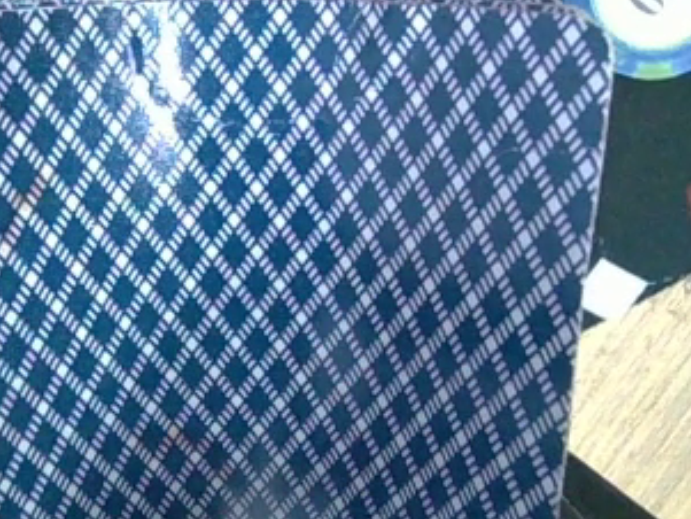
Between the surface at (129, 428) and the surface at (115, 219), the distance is 1.9 centimeters.
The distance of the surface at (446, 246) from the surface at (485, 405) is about 1.4 centimeters.
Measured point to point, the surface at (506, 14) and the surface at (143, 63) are 2.7 centimeters apart.
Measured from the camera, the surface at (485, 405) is 7.7 centimeters away.
